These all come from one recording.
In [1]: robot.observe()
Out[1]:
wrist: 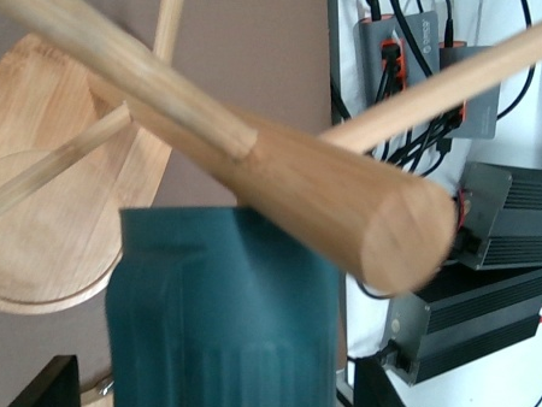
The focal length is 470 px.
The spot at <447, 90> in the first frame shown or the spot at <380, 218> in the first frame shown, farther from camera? spot at <447, 90> in the first frame shown
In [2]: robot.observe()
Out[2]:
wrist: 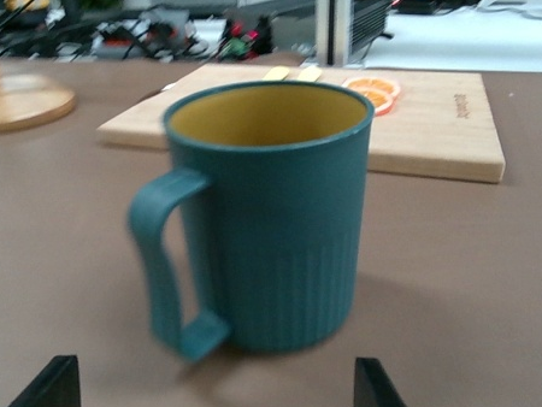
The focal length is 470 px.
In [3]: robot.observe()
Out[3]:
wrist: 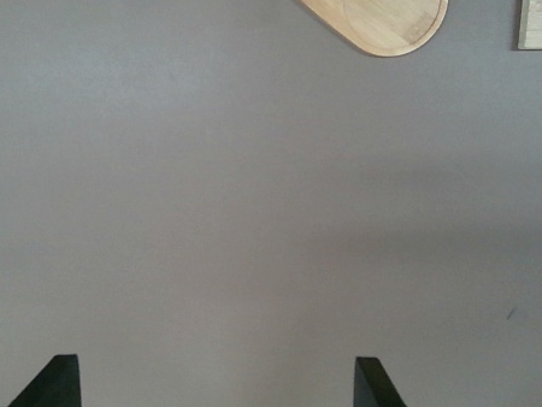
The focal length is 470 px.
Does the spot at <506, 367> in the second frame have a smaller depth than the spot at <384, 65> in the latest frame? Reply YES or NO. YES
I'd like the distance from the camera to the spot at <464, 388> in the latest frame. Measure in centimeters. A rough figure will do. 70
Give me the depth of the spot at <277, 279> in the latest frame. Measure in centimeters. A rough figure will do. 67
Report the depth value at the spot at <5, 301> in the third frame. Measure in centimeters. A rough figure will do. 68
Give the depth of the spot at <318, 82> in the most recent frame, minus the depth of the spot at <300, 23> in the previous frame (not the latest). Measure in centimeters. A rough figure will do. -10
